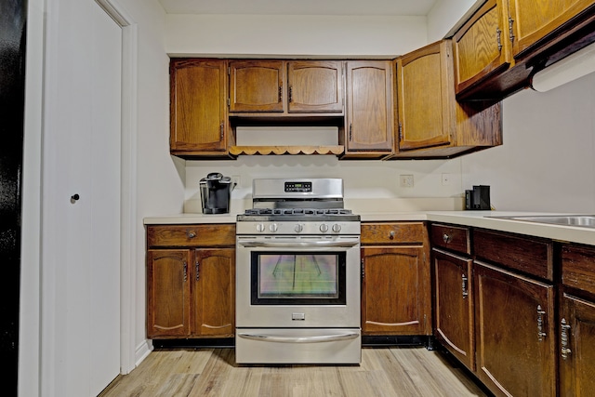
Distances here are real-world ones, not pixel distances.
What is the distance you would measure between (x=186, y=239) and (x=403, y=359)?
153cm

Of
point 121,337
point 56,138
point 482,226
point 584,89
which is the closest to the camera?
point 56,138

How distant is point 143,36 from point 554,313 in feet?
8.15

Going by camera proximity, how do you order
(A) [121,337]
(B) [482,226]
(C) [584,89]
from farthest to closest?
(C) [584,89] → (A) [121,337] → (B) [482,226]

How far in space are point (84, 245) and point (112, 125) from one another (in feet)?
2.19

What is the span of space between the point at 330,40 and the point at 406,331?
2.11m

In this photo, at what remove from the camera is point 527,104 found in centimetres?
245

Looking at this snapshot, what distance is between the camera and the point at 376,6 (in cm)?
237

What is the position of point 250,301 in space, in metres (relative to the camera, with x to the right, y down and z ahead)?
(-0.28, 0.61, 1.95)

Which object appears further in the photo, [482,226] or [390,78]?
[390,78]

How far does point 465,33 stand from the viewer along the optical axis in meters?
1.98

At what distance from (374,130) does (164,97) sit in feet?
5.10

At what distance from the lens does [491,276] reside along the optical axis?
1465 millimetres

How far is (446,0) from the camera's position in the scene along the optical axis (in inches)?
85.4

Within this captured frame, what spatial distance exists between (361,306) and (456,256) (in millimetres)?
663

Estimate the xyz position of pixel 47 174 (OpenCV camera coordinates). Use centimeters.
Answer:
(-93, -9, 123)

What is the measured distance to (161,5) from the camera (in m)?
2.33

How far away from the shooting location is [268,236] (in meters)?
1.97

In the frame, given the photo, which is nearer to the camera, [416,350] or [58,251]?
[58,251]

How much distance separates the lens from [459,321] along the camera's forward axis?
1.75m

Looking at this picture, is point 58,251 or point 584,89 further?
point 584,89

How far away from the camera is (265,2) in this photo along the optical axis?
2303mm

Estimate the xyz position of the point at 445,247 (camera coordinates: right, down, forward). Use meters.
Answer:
(0.87, 0.29, 1.94)
